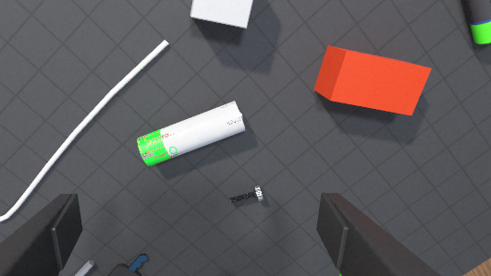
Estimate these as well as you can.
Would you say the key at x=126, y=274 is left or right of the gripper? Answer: left
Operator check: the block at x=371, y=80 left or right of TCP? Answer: right
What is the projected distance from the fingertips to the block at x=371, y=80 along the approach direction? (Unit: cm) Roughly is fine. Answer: 9 centimeters
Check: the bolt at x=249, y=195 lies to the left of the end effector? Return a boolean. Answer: false
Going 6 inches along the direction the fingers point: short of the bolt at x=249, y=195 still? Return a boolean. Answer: false
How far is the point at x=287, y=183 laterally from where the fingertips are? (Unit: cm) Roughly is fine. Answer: right 7 centimeters
